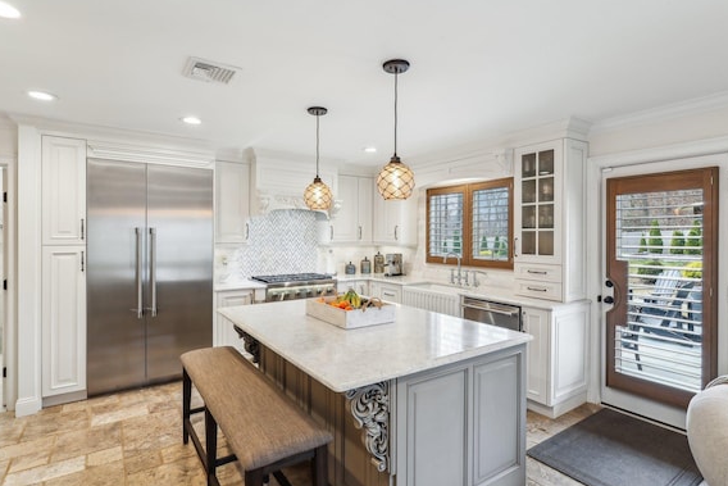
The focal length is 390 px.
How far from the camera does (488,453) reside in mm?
2159

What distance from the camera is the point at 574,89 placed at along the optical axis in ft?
8.72

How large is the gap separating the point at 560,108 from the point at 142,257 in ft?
12.7

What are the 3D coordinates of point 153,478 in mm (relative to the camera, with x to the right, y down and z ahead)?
(-1310, 1462, 2426)

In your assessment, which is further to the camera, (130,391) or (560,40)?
(130,391)

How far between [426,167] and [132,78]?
127 inches

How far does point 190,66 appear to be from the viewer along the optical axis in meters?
2.25

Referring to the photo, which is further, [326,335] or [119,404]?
[119,404]

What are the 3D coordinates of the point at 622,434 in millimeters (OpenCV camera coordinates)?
(1961, 1449, 3051)

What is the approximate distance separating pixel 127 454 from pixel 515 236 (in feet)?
11.9

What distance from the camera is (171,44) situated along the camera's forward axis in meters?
2.01

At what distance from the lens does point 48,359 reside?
3.38m

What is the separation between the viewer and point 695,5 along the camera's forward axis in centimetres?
169

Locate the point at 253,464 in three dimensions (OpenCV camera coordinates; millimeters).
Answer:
(-436, 869, 1542)

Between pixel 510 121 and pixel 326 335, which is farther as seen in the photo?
pixel 510 121

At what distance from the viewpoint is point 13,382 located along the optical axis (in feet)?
10.9

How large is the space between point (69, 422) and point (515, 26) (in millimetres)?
4162

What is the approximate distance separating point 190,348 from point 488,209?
11.5 feet

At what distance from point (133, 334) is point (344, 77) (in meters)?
3.10

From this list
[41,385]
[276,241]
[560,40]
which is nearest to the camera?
[560,40]

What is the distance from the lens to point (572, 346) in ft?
11.4

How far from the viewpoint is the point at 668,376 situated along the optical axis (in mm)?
3144

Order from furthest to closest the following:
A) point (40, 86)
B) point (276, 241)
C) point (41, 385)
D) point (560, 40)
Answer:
point (276, 241) → point (41, 385) → point (40, 86) → point (560, 40)
